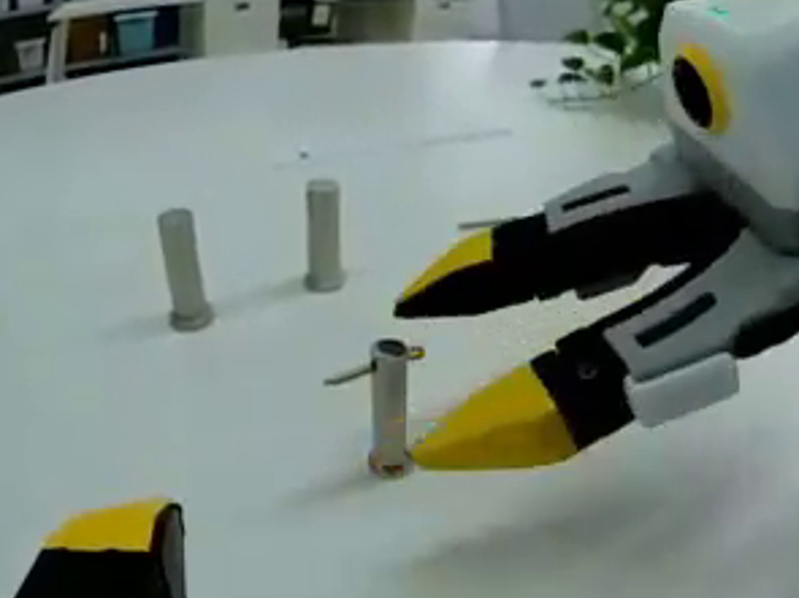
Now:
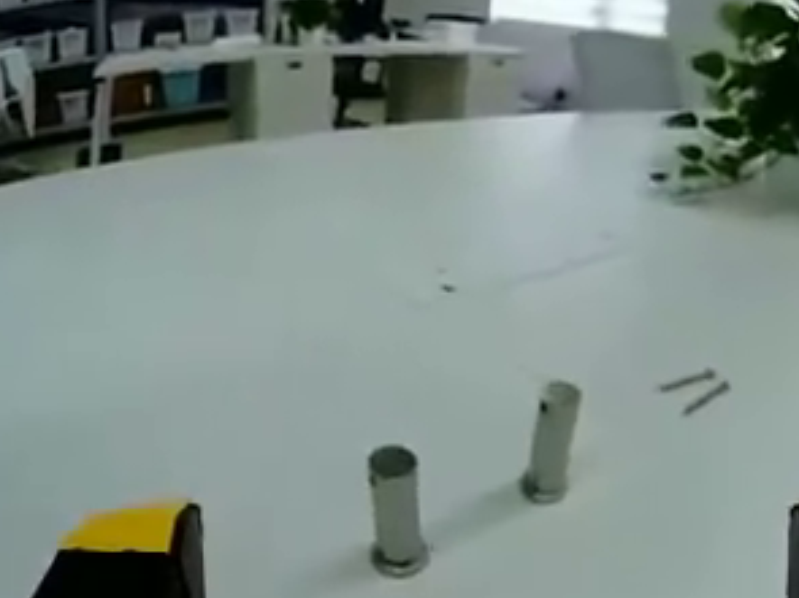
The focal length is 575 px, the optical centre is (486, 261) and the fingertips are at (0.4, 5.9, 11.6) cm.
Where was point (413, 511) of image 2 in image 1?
[197, 281]
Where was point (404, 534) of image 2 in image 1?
[191, 297]
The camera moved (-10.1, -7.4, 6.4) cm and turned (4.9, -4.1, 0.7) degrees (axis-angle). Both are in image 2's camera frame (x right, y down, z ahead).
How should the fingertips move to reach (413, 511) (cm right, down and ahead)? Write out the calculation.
Match in image 1: (197, 281)
Lens distortion: too large to triangulate
Depth by eye ≈ 22.0 cm
Right of the camera ≈ -3.0 cm
Down from the camera ≈ 10.3 cm
From the fingertips = (right, down, depth) − fingertips = (-3.0, 10.3, 22.0) − (0.4, 5.9, 11.6) = (-3.4, 4.4, 10.4) cm
Would the fingertips close on that exact spot? no
